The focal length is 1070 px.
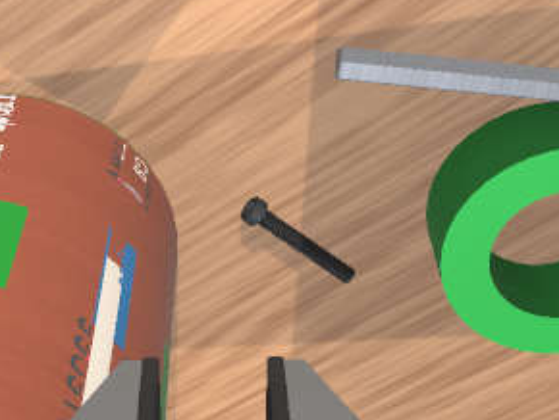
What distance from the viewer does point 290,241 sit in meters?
0.238

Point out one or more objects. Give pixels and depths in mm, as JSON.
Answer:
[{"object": "bolt", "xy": [293, 239], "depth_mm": 238}]

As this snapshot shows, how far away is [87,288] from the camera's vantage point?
17.8 centimetres

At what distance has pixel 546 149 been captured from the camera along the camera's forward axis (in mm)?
212

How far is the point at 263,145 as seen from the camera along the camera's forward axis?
0.753 ft

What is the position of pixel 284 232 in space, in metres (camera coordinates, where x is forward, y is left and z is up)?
(0.237, -0.001, -0.005)

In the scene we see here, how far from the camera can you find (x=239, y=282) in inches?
9.82

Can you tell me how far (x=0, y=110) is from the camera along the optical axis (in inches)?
8.23

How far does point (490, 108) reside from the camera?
0.227m

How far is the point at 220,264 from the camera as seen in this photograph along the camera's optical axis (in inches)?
9.71

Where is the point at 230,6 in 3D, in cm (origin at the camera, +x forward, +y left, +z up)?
(21.2, 1.0, 4.1)
